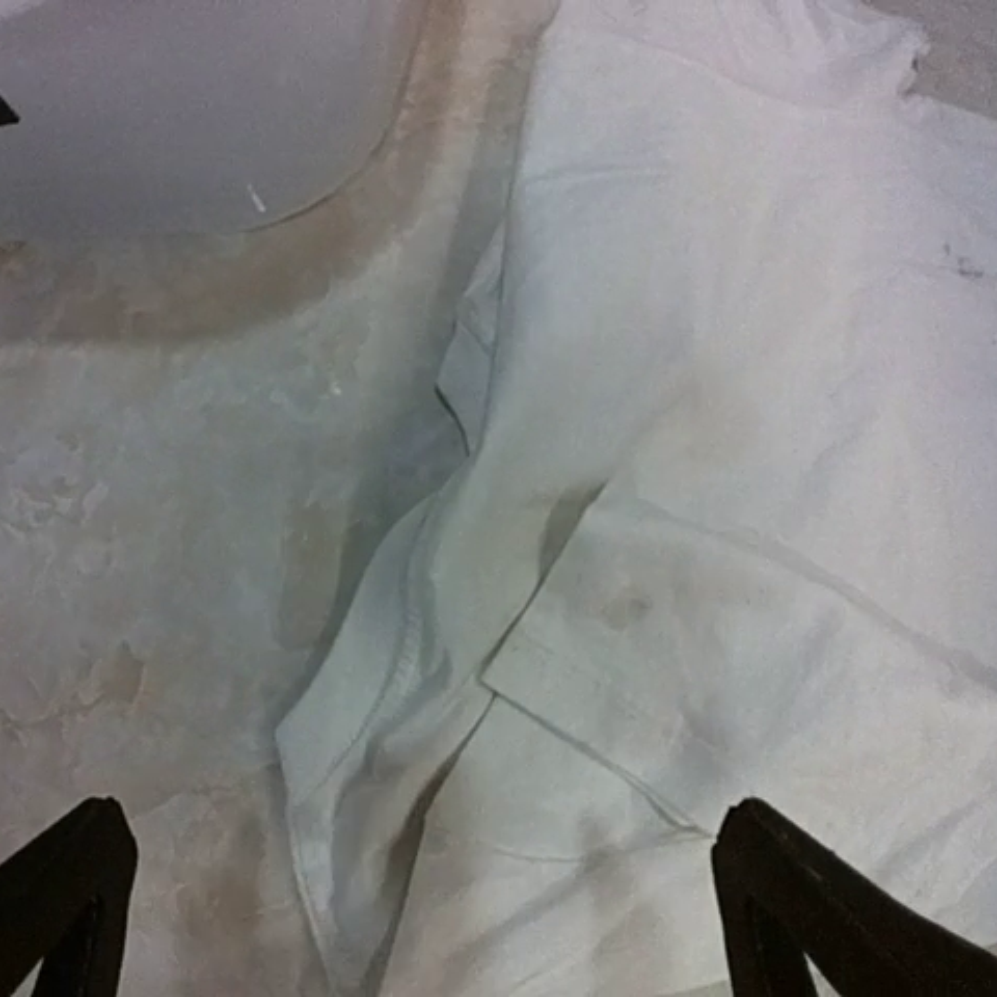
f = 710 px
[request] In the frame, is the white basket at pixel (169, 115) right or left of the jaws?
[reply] left
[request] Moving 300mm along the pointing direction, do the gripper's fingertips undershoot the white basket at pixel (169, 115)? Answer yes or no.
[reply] no
